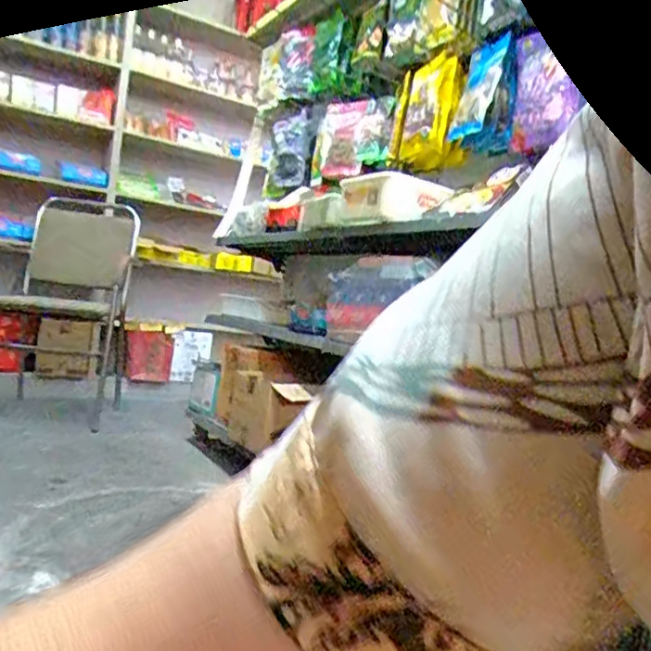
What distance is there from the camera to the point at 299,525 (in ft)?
0.44

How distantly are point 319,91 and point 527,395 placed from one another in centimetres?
210.0

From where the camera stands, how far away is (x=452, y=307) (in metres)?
0.15

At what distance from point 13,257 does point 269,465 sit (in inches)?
102.47

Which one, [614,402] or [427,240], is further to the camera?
[427,240]

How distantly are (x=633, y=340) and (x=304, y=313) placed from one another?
5.495ft

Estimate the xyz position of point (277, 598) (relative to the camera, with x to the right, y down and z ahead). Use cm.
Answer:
(-1.0, 5.7, 13.0)

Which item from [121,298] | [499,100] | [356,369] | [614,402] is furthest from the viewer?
[121,298]

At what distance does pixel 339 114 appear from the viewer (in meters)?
1.97

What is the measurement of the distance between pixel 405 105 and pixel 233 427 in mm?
1032

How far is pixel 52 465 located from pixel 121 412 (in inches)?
31.69

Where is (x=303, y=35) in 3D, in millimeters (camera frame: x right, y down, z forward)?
(-73, -970, 2077)

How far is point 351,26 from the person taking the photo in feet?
6.32

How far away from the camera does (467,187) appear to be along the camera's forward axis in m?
1.43

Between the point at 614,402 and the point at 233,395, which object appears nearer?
the point at 614,402

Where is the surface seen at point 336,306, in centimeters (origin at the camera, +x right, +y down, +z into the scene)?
(2.7, -4.8, 155.7)

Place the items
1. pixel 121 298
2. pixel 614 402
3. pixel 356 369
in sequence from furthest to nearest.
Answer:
pixel 121 298 → pixel 356 369 → pixel 614 402

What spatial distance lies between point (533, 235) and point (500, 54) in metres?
1.44

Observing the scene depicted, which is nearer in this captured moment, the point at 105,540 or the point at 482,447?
the point at 482,447

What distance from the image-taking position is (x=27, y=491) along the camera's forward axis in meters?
1.75

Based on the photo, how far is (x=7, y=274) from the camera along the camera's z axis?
2.53 metres

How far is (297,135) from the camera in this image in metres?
2.24

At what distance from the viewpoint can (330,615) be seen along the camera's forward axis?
12.8cm
